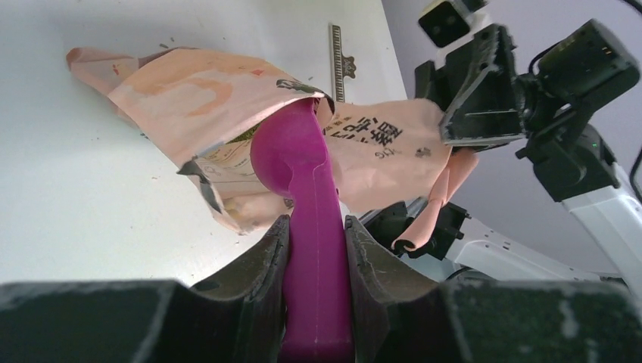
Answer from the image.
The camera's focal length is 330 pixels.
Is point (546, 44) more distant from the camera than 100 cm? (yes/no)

no

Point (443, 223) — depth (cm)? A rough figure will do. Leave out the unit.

48

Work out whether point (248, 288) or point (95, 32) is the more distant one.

point (95, 32)

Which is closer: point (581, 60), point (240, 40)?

point (581, 60)

